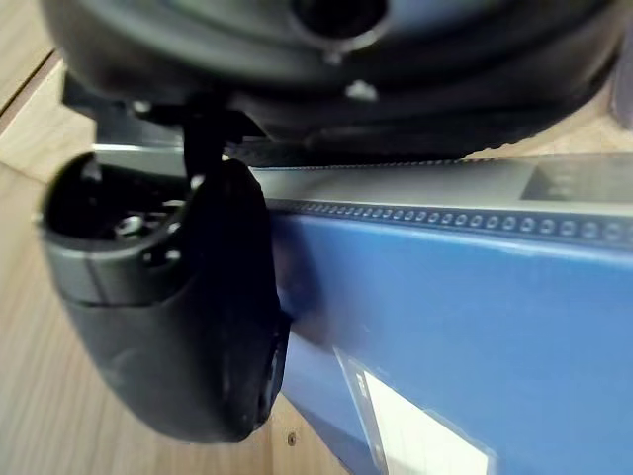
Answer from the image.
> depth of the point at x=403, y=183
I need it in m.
Approximately 0.070 metres.
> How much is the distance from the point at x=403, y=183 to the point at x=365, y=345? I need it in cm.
5.0 centimetres or so.
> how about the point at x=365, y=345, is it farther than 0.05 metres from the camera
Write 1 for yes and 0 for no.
1
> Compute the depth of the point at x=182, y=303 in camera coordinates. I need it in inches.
Its depth is about 2.1 inches.
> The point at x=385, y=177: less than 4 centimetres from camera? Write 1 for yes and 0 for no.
0
